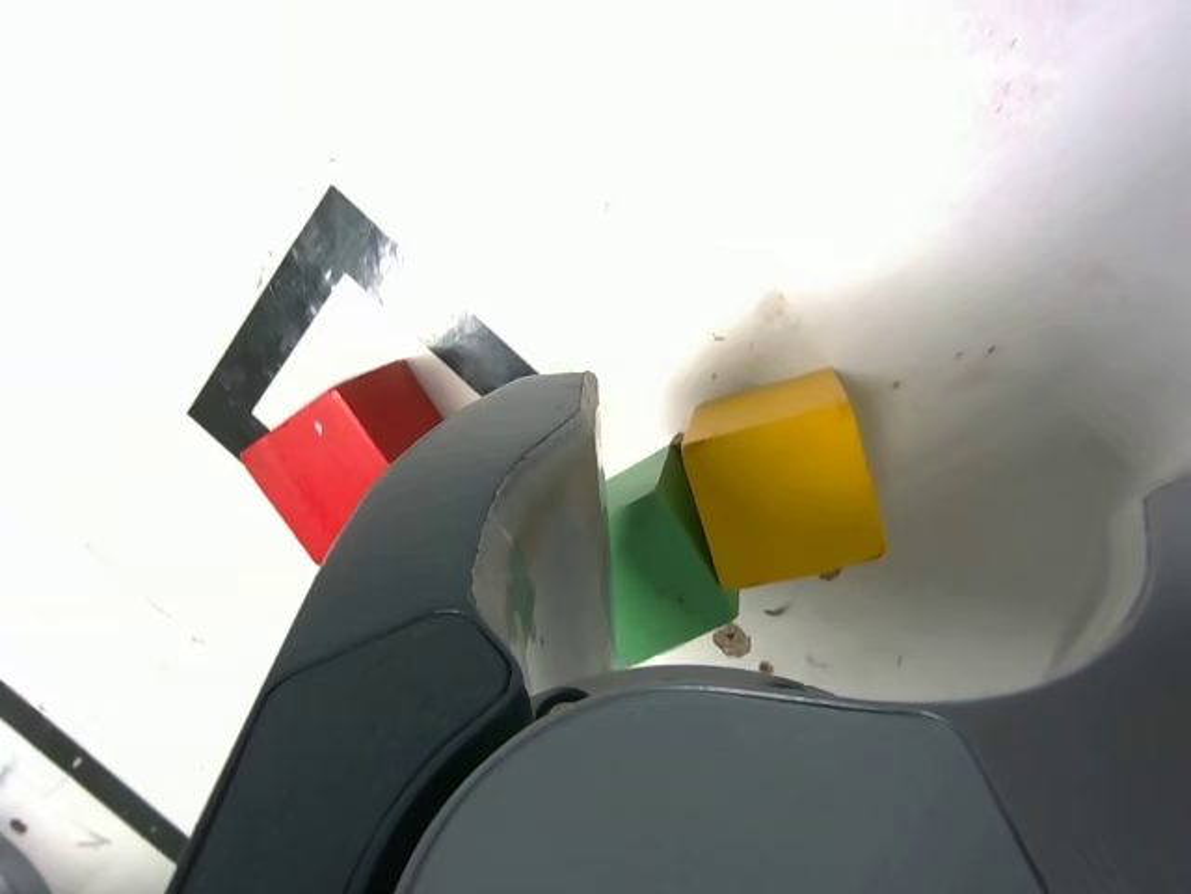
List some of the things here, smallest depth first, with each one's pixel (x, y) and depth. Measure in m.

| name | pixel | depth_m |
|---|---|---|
| yellow cube | [782, 485] | 0.172 |
| green block | [667, 593] | 0.185 |
| red cube | [315, 468] | 0.197 |

